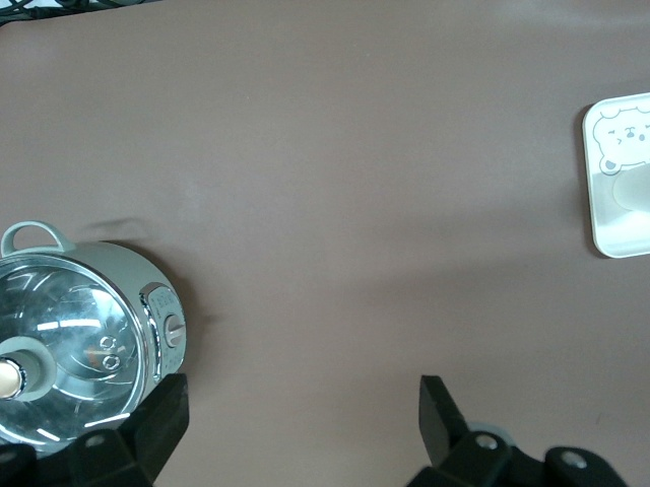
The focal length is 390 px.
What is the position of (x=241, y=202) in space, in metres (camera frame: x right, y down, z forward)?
(-0.124, -0.065, 0.560)

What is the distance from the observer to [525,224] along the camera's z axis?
0.560 m

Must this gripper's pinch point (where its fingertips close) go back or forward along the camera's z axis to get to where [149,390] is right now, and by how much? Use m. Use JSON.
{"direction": "forward", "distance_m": 0.301}

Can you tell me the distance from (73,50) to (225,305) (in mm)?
416

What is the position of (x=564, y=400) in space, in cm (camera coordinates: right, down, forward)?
(35.1, 22.7, 58.0)

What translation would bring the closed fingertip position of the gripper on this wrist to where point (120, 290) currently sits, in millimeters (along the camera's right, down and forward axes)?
(-225, -14, 279)

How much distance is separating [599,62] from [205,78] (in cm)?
54.8

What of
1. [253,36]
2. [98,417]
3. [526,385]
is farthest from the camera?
[526,385]

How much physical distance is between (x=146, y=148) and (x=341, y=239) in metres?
0.305

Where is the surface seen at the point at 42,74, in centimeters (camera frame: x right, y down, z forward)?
(-40.0, -24.3, 54.7)

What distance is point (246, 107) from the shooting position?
0.549 m

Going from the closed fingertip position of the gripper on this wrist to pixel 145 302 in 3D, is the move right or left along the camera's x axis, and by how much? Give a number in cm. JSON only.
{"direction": "left", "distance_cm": 20.6}

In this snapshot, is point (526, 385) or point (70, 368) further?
point (526, 385)

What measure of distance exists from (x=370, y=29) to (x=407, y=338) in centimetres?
43.9

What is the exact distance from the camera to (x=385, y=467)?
0.589 m

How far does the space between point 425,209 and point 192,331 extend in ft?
1.249

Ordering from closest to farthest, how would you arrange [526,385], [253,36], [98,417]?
[98,417] → [253,36] → [526,385]

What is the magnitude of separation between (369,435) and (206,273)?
341 mm

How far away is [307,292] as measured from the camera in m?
0.570

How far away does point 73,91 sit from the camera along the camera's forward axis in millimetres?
549

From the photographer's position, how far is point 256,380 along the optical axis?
0.581m

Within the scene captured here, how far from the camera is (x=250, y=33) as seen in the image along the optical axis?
542mm

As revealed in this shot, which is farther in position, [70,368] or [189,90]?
[189,90]

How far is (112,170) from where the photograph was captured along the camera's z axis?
21.94 inches

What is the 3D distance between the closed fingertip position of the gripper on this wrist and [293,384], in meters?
0.441

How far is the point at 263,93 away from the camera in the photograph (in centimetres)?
54.8
